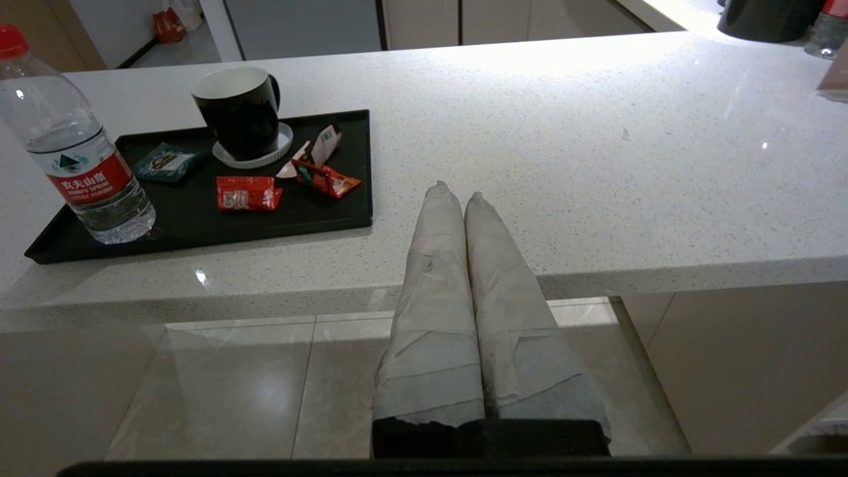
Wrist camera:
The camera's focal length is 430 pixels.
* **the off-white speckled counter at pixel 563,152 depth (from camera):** 522mm
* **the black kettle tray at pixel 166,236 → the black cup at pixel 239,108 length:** 164mm
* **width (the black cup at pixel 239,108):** 86mm
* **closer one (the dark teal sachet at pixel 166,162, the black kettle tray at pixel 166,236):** the black kettle tray
